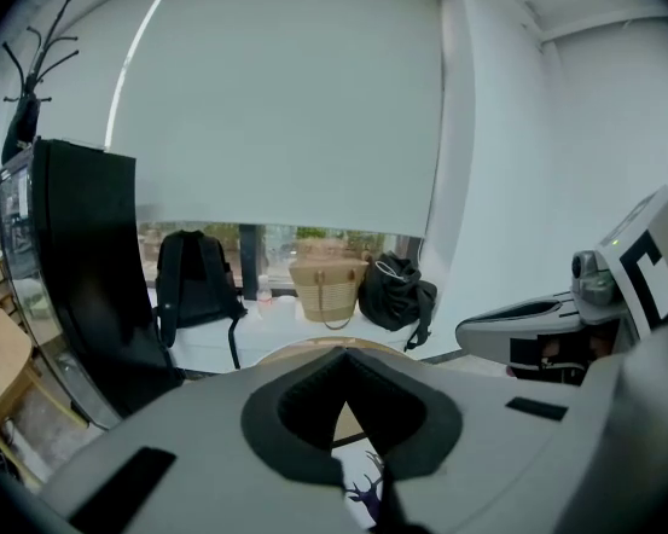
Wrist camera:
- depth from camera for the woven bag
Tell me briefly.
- It's roughly 29 in from the lens.
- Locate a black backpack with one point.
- x=196, y=285
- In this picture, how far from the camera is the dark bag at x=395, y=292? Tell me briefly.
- 28 in or so.
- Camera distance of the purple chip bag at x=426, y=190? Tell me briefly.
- I can't see the purple chip bag here.
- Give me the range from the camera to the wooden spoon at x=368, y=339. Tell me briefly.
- I can't answer that: there isn't a wooden spoon in the photo.
